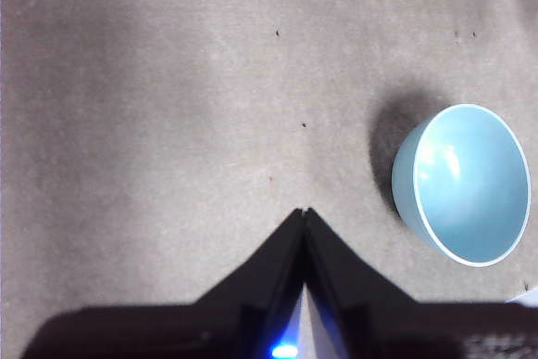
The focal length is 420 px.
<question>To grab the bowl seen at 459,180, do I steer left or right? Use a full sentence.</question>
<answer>Relative to the end effector, the bowl seen at 459,180 falls on the right.</answer>
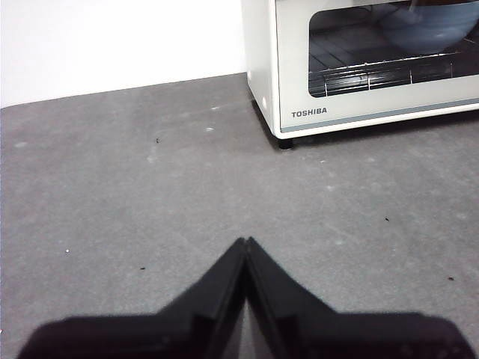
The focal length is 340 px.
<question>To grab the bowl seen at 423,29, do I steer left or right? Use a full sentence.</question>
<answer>Relative to the end effector, the bowl seen at 423,29 falls on the right.</answer>
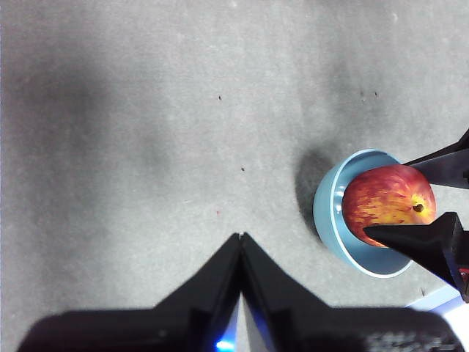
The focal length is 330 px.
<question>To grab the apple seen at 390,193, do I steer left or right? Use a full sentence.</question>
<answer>Relative to the end effector, the apple seen at 390,193 falls on the right.</answer>
